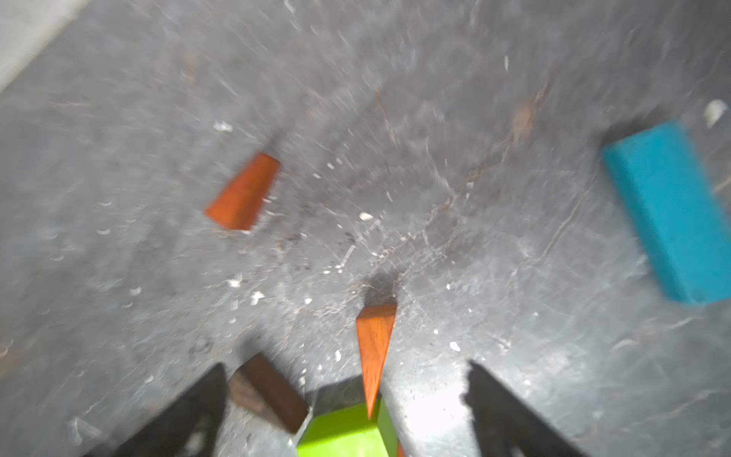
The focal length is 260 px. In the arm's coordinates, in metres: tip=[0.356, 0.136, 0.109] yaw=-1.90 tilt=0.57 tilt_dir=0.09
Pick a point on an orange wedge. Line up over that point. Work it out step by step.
Orange wedge: at (375, 344)
Where the gripper would land: (381, 321)
Error right in the image: about -0.004 m
Error up in the image: about -0.013 m
Image right, in the arm's axes = (cos(yaw), sin(yaw)) = (cos(-1.90), sin(-1.90)) = (-0.323, -0.946)
Image up, in the arm's axes = (-sin(yaw), cos(yaw)) = (0.946, -0.323)
Move = error right * image right + error up * image up = -0.004 * (-0.323, -0.946) + (-0.013) * (0.946, -0.323) = (-0.011, 0.008) m
Goal = tip + move = (0.356, 0.136) + (-0.011, 0.008) = (0.345, 0.144) m
Length of the move = sqrt((-0.011)^2 + 0.008^2) = 0.014 m
Lined up before the move (within 0.02 m)? 0.014 < 0.02, so yes
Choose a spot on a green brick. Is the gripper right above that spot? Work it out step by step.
Green brick: at (343, 435)
Where the gripper would land: (381, 321)
Error right in the image: about -0.025 m
Error up in the image: about -0.070 m
Image right, in the arm's axes = (cos(yaw), sin(yaw)) = (cos(-1.90), sin(-1.90)) = (-0.323, -0.946)
Image up, in the arm's axes = (-sin(yaw), cos(yaw)) = (0.946, -0.323)
Move = error right * image right + error up * image up = -0.025 * (-0.323, -0.946) + (-0.070) * (0.946, -0.323) = (-0.058, 0.046) m
Goal = tip + move = (0.356, 0.136) + (-0.058, 0.046) = (0.298, 0.182) m
Length of the move = sqrt((-0.058)^2 + 0.046^2) = 0.074 m
Lined up (within 0.02 m)? 0.074 >= 0.02, so no
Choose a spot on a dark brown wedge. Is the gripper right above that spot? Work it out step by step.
Dark brown wedge: at (265, 389)
Where the gripper would land: (381, 321)
Error right in the image: about -0.086 m
Error up in the image: about -0.055 m
Image right, in the arm's axes = (cos(yaw), sin(yaw)) = (cos(-1.90), sin(-1.90)) = (-0.323, -0.946)
Image up, in the arm's axes = (-sin(yaw), cos(yaw)) = (0.946, -0.323)
Move = error right * image right + error up * image up = -0.086 * (-0.323, -0.946) + (-0.055) * (0.946, -0.323) = (-0.024, 0.099) m
Goal = tip + move = (0.356, 0.136) + (-0.024, 0.099) = (0.332, 0.235) m
Length of the move = sqrt((-0.024)^2 + 0.099^2) = 0.102 m
Lined up (within 0.02 m)? 0.102 >= 0.02, so no
